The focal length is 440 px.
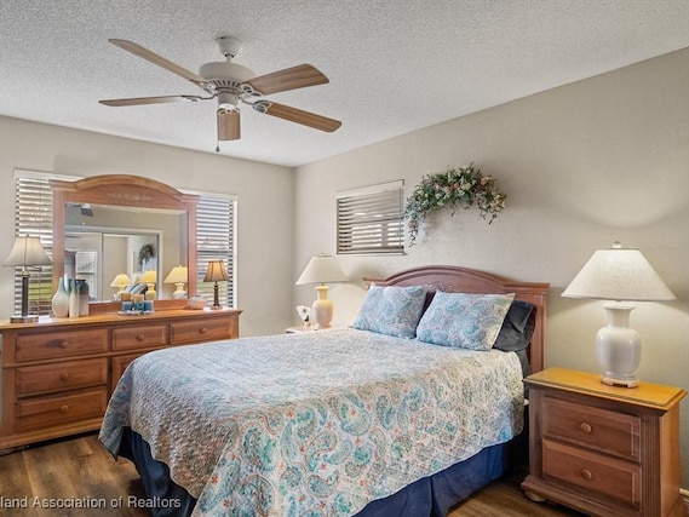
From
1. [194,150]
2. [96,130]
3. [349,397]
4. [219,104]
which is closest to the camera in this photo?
[349,397]

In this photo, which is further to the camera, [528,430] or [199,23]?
[528,430]

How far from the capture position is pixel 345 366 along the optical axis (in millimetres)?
2389

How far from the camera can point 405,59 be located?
2.56 metres

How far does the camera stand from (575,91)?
287 centimetres

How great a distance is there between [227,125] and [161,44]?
545mm

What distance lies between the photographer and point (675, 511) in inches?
85.6

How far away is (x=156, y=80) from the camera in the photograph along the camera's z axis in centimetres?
283

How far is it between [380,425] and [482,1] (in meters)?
2.00

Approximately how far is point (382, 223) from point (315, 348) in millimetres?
1752

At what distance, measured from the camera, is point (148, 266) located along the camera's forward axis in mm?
4199

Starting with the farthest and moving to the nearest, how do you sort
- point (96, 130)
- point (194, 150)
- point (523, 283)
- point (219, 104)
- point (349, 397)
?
point (194, 150)
point (96, 130)
point (523, 283)
point (219, 104)
point (349, 397)

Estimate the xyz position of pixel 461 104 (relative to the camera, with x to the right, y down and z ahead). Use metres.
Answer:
(0.89, -1.16, 3.28)

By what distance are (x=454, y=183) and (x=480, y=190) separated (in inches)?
8.3

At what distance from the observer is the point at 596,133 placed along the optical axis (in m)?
2.77

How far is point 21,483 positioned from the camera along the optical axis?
265cm

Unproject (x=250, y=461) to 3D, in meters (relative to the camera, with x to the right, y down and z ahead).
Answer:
(-0.34, 0.74, 1.59)

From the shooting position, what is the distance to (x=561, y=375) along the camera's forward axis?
2.55 meters

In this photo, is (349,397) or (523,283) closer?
(349,397)

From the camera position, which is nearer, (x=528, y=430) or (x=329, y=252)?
(x=528, y=430)

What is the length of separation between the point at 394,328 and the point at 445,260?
0.77 m

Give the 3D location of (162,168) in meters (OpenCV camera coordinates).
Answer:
(-1.82, -0.90, 4.37)

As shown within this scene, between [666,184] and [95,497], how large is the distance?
373 cm
